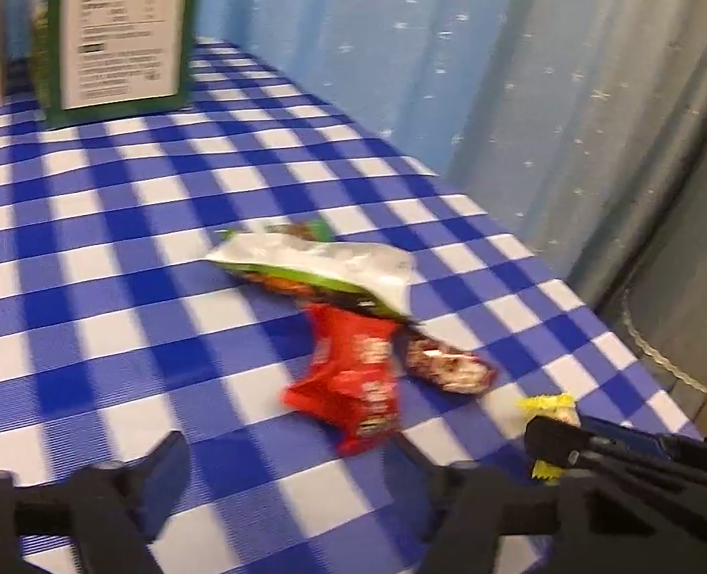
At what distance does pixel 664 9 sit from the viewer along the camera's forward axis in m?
0.75

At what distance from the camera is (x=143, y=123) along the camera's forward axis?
1.266 ft

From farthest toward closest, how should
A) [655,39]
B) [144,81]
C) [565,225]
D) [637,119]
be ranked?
[565,225]
[637,119]
[655,39]
[144,81]

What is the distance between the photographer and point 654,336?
3.471 ft

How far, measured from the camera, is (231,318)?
0.829 feet

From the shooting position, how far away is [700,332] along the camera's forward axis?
96.7 centimetres

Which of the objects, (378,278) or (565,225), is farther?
(565,225)

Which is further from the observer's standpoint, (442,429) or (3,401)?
(442,429)

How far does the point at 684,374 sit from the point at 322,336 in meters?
1.14

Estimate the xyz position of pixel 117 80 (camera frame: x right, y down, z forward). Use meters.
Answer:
(-0.185, -0.170, 0.363)

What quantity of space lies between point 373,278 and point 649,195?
105.4 cm

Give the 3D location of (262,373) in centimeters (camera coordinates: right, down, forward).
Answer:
(-4.1, 3.9, 23.2)

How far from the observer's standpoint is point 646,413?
277 millimetres

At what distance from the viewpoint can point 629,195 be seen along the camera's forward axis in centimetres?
108.6

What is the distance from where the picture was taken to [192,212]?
1.017 feet

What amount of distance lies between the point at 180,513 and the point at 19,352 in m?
0.11

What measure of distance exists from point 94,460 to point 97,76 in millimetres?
312

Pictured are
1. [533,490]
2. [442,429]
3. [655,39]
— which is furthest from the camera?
[655,39]

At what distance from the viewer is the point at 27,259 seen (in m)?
0.24

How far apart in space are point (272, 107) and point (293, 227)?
0.21 meters

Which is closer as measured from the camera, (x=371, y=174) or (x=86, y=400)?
(x=86, y=400)

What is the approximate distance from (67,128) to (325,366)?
30.8 cm

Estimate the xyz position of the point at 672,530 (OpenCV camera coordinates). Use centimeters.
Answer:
(5.5, 3.9, 6.7)
